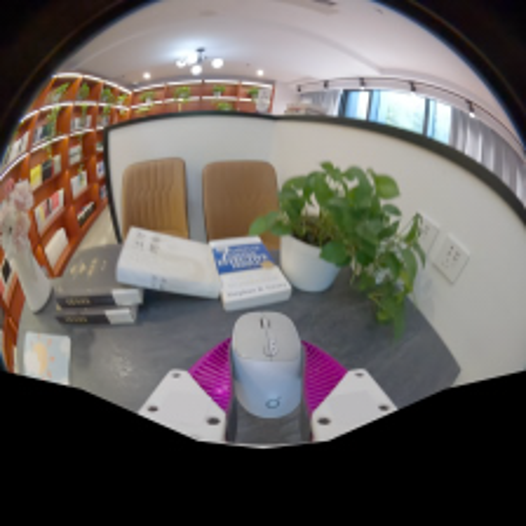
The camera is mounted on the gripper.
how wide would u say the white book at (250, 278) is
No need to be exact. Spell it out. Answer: Twelve centimetres.
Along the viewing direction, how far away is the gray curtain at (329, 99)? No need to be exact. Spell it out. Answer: Two hundred sixty-eight centimetres.
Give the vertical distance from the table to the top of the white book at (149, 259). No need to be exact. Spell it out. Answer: Eleven centimetres.
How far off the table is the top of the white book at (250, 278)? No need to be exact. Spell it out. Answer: Three centimetres.
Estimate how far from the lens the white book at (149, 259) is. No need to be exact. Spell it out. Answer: Thirty-five centimetres.
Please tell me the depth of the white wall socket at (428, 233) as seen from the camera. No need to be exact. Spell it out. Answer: Forty centimetres.
